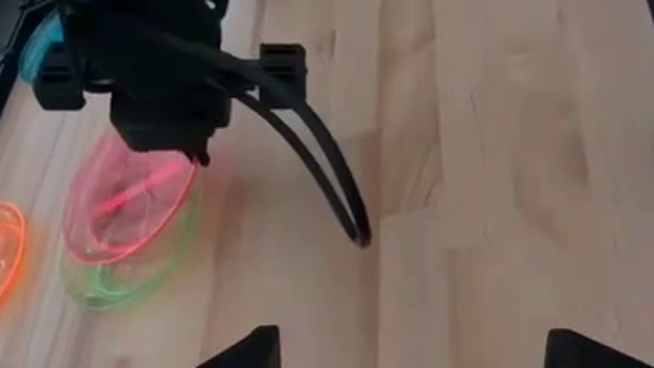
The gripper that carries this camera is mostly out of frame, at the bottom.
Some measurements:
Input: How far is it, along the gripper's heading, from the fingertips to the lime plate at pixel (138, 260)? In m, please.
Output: Around 0.337 m forward.
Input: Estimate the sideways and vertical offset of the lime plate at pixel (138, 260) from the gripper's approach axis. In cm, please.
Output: You'd move 20.7 cm to the left and 10.0 cm down.
